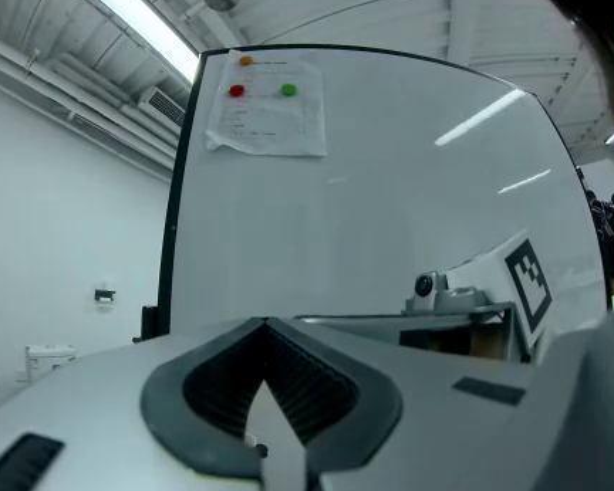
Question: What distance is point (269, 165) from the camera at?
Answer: 31.2 cm

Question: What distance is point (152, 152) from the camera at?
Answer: 179.2 cm

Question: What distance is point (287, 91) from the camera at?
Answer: 35.0 cm

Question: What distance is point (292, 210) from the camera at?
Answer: 30.2 cm

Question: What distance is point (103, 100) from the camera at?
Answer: 108.1 cm

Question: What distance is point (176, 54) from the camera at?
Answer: 93.2 cm

